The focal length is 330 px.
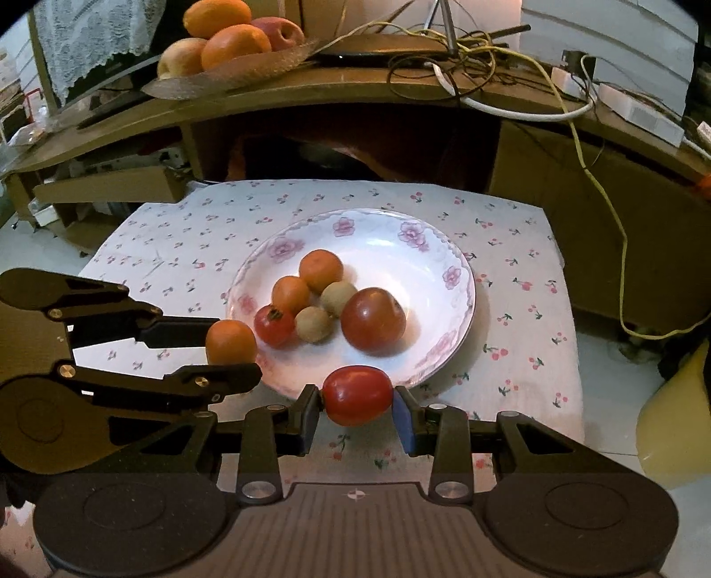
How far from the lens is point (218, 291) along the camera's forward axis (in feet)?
0.948

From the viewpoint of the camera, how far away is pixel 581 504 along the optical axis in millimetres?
43

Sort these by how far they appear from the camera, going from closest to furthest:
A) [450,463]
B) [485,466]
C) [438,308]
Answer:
[450,463]
[485,466]
[438,308]

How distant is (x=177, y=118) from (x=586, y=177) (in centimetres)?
48.8

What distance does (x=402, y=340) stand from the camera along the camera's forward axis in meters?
0.229

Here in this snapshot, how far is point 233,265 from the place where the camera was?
30.8 centimetres

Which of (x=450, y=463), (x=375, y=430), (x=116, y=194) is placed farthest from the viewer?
(x=116, y=194)

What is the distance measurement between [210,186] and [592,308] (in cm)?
58.2

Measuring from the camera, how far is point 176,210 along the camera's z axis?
39.1 centimetres

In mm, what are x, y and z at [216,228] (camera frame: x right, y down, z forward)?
(-164, -99, 351)

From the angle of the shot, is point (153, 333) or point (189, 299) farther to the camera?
point (189, 299)

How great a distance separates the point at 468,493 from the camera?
55 mm

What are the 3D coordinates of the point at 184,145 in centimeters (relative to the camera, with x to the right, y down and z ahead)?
(-25.5, -24.8, 39.3)

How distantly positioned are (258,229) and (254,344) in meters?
0.197

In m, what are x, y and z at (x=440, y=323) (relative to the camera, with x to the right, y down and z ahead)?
(0.058, 0.007, 0.226)

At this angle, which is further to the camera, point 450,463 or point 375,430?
point 375,430

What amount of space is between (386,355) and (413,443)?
129mm

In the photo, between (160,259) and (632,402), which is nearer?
(160,259)

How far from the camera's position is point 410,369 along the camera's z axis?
203mm

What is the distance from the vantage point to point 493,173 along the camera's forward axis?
1.066ft

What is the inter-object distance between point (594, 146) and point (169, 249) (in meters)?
0.491

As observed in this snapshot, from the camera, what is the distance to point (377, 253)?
0.927 feet

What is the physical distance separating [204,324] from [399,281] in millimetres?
152
